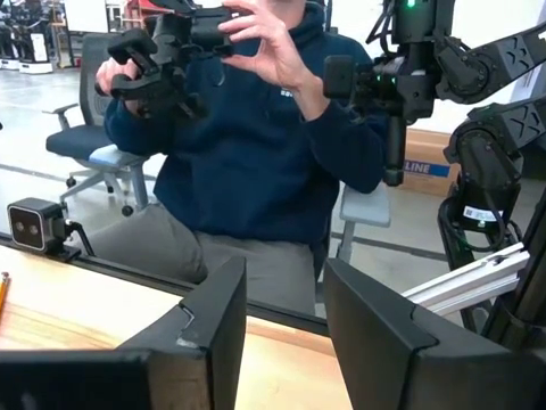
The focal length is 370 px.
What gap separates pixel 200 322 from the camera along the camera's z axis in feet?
0.21

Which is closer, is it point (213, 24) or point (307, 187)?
point (213, 24)

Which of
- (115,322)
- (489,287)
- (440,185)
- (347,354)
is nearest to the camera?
(347,354)

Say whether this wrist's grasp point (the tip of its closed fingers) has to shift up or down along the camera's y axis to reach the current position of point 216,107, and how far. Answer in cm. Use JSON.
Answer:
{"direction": "up", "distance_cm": 16.8}

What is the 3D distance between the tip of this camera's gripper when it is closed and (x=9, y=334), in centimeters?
32.5

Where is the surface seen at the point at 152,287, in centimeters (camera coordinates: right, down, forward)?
(-12.8, 8.8, 38.4)

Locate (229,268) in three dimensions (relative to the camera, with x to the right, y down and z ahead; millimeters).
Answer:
(-12, 16, 95)

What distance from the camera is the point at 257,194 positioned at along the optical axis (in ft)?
1.90

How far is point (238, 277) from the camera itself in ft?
0.29

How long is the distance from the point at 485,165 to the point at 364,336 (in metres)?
0.39

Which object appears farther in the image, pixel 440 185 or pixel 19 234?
pixel 440 185

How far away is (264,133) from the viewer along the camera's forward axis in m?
0.56

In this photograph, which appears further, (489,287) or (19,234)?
(19,234)

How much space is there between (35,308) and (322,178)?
418mm

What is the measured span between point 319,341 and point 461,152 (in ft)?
0.85

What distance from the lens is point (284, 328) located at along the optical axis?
335mm

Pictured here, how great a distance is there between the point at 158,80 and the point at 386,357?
39.5cm

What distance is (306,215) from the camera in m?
0.60

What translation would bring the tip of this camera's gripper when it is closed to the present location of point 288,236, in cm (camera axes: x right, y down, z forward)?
(2.0, 3.0, 48.4)

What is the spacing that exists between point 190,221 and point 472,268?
0.45 meters

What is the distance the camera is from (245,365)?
0.30 metres

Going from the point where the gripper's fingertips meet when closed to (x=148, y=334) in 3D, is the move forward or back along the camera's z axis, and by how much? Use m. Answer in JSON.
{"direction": "back", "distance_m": 0.049}

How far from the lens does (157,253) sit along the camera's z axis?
23.12 inches

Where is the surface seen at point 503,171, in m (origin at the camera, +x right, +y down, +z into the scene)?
(0.244, -0.035, 0.403)

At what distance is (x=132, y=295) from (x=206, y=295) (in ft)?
1.09

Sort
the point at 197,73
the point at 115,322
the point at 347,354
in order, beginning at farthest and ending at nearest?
the point at 197,73, the point at 115,322, the point at 347,354

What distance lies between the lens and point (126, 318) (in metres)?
0.35
